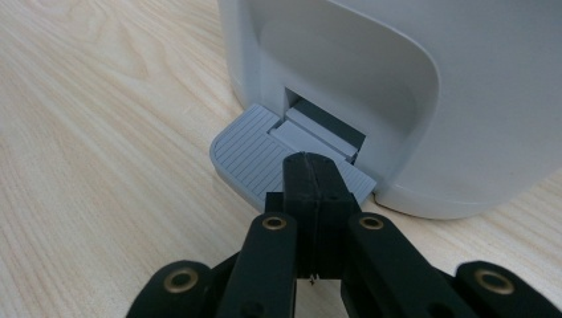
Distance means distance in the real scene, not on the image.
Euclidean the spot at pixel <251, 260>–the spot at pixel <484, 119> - 2.7 inches
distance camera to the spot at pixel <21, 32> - 7.7 inches
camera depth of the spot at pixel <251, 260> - 2.2 inches
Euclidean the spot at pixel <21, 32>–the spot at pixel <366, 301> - 10.4 inches
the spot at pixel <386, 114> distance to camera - 3.6 inches
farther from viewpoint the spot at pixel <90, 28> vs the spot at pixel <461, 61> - the spot at pixel <90, 28>
